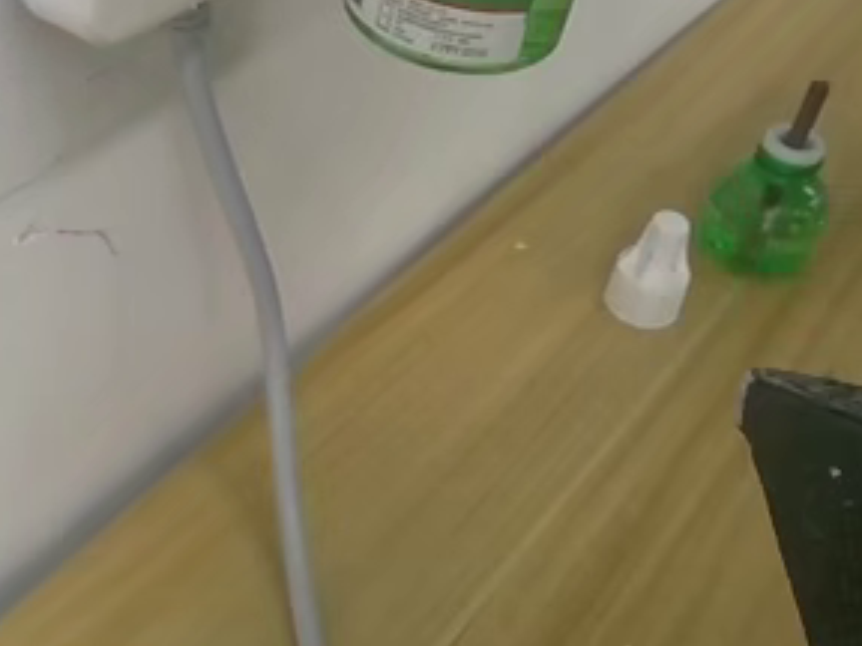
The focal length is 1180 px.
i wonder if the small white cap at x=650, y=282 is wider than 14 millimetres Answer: Yes
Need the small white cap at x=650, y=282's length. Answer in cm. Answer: Roughly 4.3 centimetres at its longest.
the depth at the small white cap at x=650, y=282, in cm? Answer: The camera is 40.7 centimetres from the small white cap at x=650, y=282.
